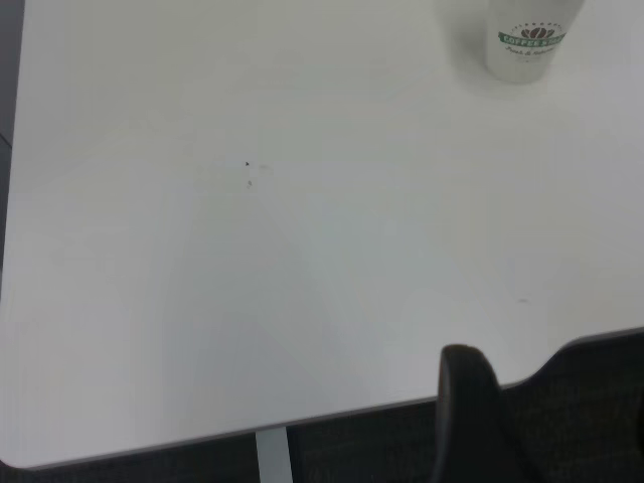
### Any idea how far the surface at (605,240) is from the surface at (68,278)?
451 mm

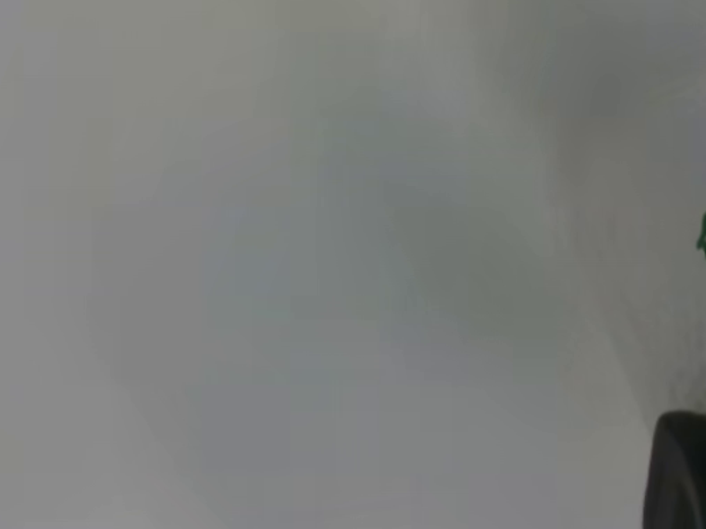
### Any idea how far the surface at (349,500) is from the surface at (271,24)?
181 mm

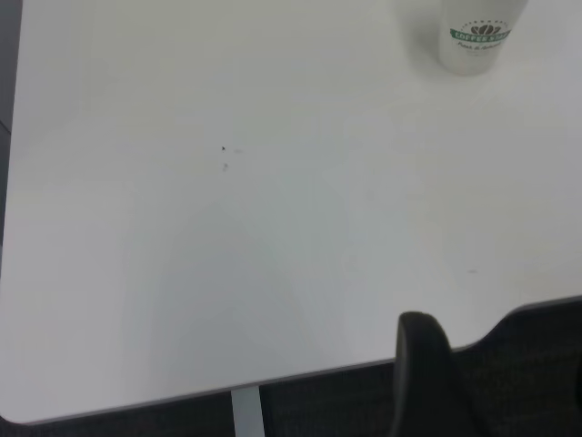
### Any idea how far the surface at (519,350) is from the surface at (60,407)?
1172 mm

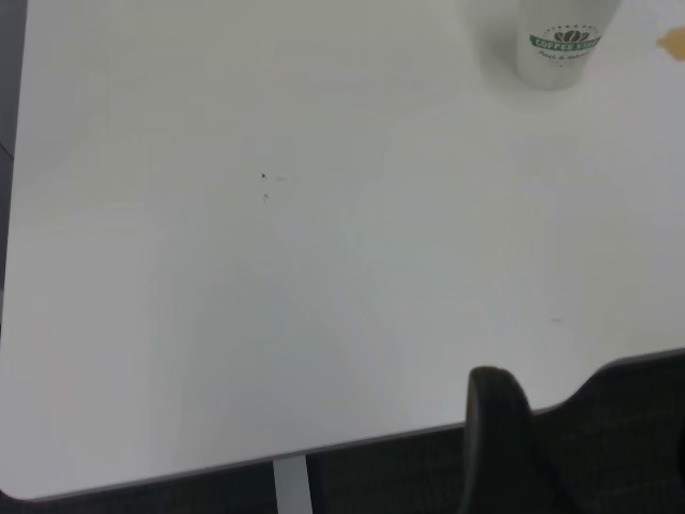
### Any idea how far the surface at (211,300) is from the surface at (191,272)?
31 mm

